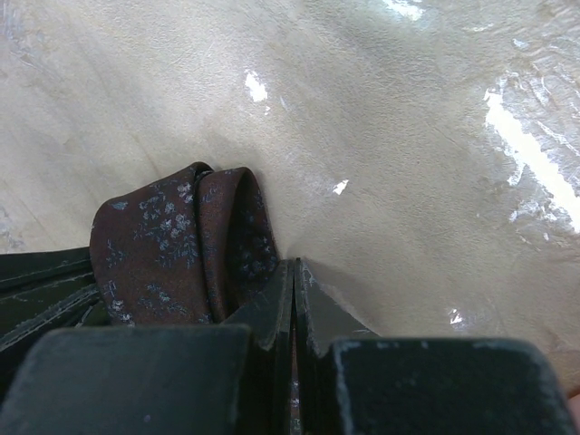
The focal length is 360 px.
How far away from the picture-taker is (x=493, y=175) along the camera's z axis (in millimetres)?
117

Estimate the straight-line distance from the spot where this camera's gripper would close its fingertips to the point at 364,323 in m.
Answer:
0.039

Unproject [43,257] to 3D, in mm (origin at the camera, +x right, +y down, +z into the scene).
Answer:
(-84, 11, 117)

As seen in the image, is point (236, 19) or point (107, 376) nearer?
point (107, 376)

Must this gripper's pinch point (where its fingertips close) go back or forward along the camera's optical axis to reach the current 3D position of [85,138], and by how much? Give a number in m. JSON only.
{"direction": "forward", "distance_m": 0.020}

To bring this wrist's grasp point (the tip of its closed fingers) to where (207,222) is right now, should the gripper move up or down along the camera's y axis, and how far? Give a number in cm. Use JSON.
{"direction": "up", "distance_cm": 1.8}

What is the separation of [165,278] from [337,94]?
0.087 metres

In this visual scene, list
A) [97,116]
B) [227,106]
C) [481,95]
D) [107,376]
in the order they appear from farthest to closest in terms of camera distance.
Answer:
[97,116] > [227,106] > [481,95] > [107,376]

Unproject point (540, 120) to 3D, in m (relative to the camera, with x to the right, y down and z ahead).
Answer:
(0.075, -0.032, 0.108)

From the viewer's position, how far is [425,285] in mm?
137

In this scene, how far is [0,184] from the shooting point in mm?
200

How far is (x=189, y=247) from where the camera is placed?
11.8 cm

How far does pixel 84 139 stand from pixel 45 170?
3.6 centimetres

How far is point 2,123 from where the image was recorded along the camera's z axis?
7.26 inches

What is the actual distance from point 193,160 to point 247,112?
3.3 centimetres

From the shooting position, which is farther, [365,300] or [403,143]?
[365,300]

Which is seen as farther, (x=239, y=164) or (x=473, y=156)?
(x=239, y=164)

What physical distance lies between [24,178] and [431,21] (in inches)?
8.28

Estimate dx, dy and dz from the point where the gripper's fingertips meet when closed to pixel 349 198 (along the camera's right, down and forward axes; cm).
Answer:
(2.1, -2.7, -1.3)

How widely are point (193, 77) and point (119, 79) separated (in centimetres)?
3.8

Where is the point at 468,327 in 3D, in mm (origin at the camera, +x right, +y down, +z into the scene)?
(66, 40, 136)

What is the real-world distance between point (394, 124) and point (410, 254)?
48 mm

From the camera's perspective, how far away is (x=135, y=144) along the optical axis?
16.1 cm

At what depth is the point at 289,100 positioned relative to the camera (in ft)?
0.432

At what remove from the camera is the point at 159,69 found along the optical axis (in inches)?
5.71

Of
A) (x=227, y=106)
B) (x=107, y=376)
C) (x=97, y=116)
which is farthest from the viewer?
(x=97, y=116)

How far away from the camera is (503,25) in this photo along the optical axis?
0.104 m
